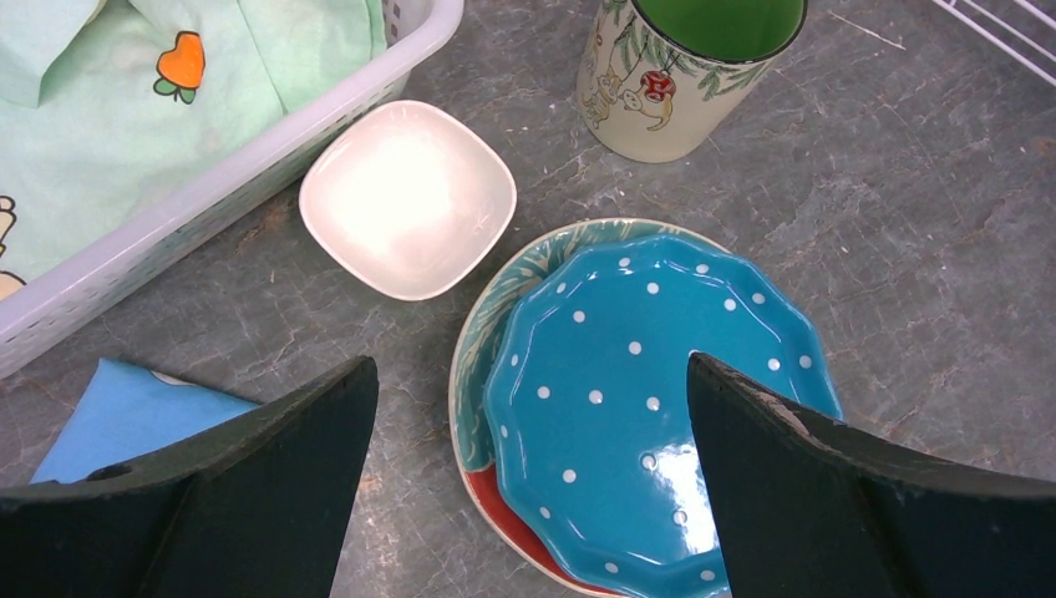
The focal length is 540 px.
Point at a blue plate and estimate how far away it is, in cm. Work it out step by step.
Location: (650, 299)
Edges: (552, 554), (745, 260)
Size in the image = √((745 − 552)² + (554 − 260)²) = 352 px
True size ≈ 19.6 cm
Depth = focal length × true size / size in the image = 540 × 19.6 / 352 = 30.1 cm
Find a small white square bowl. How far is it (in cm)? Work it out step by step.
Location: (409, 189)
Edges: (339, 138), (479, 262)
Size in the image = √((479 − 339)² + (262 − 138)²) = 187 px
True size ≈ 10.3 cm
Depth = focal length × true size / size in the image = 540 × 10.3 / 187 = 29.7 cm
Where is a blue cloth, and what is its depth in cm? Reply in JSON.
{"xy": [141, 410], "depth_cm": 27.8}
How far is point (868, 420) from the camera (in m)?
0.354
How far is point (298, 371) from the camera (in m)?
0.308
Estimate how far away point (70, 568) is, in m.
0.053
